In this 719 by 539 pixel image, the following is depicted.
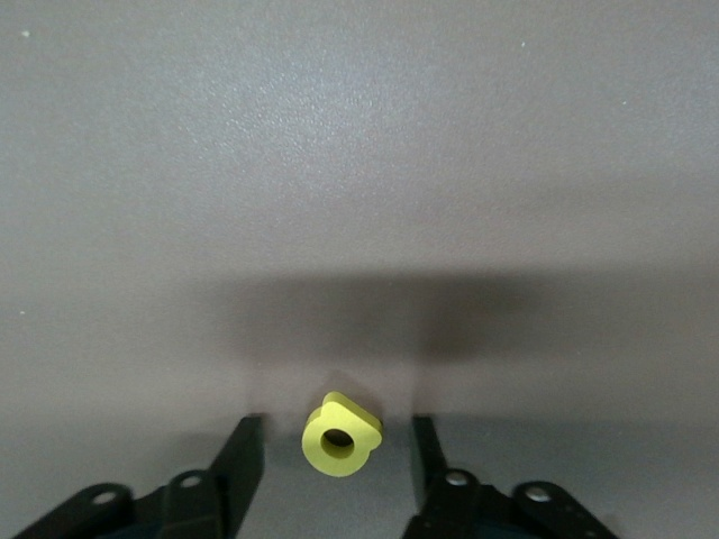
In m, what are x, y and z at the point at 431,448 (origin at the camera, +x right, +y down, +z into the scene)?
(0.021, 0.054, 0.133)

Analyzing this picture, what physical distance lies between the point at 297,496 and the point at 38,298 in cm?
11.8

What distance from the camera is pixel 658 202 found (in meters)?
0.14

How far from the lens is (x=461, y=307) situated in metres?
0.15

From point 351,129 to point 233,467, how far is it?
0.11 m

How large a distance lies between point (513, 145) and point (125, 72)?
0.425 feet

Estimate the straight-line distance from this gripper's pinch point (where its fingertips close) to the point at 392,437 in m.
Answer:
0.02

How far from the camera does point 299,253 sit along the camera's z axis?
14.9cm

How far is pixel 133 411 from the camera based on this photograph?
0.521 feet

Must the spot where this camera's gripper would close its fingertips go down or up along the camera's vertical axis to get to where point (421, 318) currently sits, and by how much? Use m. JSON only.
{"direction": "up", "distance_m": 0.047}

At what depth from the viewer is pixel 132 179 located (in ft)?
0.48

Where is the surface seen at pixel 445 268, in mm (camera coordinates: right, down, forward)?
(28, -2, 149)

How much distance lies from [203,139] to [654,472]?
0.20 m

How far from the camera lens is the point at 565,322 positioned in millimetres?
151

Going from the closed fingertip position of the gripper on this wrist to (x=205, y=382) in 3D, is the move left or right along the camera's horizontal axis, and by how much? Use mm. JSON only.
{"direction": "left", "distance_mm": 47}

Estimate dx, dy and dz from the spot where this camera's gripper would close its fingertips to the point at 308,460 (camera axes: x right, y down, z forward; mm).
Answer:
(-10, 7, -3)

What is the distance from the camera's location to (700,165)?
0.14m

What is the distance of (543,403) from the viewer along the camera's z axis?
156mm

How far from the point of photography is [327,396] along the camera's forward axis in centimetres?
15.6

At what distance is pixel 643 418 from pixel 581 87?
11.8 centimetres

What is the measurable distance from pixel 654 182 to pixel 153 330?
0.18 m

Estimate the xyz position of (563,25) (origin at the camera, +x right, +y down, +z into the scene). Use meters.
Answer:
(0.064, -0.079, 0.137)
